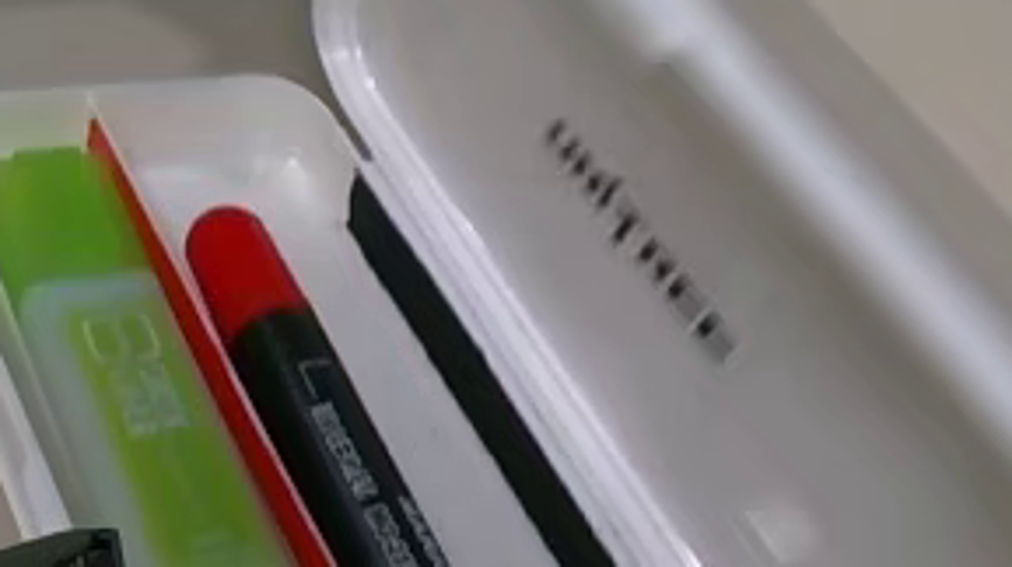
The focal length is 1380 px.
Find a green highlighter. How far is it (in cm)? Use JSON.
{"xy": [155, 470], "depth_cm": 22.9}
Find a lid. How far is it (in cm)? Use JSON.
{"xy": [824, 456], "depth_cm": 22.4}
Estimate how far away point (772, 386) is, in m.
0.229
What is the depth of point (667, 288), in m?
0.244
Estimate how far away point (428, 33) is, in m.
0.284
